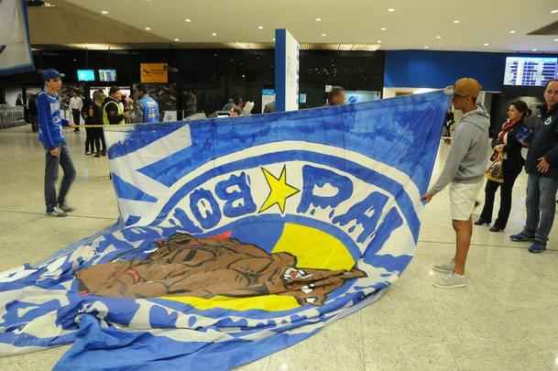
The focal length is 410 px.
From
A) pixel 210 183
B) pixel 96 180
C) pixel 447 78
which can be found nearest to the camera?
pixel 210 183

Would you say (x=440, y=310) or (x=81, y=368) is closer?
(x=81, y=368)

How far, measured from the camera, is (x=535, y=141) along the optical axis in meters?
3.77

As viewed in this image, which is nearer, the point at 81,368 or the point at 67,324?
the point at 81,368

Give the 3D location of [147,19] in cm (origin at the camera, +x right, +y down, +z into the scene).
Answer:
(-355, -447, 1102)

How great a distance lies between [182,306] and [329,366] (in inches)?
37.2

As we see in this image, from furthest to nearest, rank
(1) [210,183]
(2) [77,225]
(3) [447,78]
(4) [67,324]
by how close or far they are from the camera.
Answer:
(3) [447,78] → (2) [77,225] → (1) [210,183] → (4) [67,324]

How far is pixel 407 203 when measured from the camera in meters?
2.96

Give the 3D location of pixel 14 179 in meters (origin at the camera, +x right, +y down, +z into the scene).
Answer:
(-4.33, -0.10, 6.69)

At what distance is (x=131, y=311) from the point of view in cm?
235

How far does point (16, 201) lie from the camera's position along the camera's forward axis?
529 cm

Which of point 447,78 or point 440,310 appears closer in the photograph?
point 440,310

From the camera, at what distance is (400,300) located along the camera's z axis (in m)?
2.81

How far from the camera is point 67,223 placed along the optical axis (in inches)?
173

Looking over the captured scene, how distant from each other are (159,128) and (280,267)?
5.68 feet

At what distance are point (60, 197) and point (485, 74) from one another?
15.9 metres

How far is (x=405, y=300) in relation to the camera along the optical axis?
2.81 metres

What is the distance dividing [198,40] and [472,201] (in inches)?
541

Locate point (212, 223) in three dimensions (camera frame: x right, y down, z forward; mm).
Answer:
(-566, 325, 3457)

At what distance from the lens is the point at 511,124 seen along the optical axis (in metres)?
4.16

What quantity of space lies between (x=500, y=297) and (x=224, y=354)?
2012 mm

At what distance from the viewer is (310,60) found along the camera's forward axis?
16828 millimetres

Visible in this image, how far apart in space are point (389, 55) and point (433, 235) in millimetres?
13478
